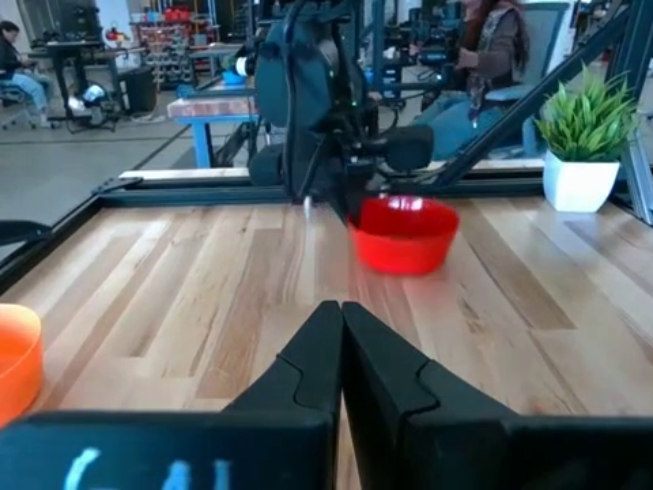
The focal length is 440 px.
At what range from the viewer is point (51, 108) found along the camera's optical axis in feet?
14.631

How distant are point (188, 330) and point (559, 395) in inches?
11.47

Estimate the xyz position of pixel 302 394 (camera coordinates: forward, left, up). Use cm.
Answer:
(6.1, 0.3, -2.1)

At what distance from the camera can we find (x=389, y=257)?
0.449m

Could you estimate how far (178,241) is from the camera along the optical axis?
0.541 m

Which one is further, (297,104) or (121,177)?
(121,177)

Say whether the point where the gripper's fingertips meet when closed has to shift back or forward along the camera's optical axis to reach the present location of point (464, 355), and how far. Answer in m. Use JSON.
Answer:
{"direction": "forward", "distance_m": 0.231}

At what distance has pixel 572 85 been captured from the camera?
561mm

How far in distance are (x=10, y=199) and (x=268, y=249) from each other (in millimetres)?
3466

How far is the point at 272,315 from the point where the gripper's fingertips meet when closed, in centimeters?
29.5

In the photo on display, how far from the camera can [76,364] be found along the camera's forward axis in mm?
344

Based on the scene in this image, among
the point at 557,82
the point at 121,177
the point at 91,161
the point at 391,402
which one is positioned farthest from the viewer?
the point at 91,161

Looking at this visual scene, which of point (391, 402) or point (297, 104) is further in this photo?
point (297, 104)

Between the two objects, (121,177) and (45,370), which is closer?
(45,370)

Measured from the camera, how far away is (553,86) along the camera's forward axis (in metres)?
0.570

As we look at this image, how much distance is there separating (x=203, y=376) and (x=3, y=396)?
12.9cm

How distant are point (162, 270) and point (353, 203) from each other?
0.724ft

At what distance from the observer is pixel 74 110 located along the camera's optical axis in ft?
14.621

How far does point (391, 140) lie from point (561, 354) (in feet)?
0.745

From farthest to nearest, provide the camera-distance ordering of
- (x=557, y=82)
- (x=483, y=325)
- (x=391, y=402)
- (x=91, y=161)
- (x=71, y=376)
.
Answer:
(x=91, y=161) > (x=557, y=82) > (x=483, y=325) > (x=71, y=376) > (x=391, y=402)

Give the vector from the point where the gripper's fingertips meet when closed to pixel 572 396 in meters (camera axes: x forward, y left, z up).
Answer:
(0.192, -0.160, -0.082)

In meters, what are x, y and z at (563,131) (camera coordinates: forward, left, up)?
(0.541, -0.285, 0.137)

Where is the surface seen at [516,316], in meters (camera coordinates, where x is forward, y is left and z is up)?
(0.384, -0.162, -0.061)

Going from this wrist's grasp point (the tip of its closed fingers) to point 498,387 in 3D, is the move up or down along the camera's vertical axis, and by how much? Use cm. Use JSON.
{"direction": "down", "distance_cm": 7.9}

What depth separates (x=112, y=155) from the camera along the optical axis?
12.545 ft

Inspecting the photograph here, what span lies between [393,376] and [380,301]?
34.6 centimetres

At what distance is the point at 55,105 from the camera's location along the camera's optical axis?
4.444m
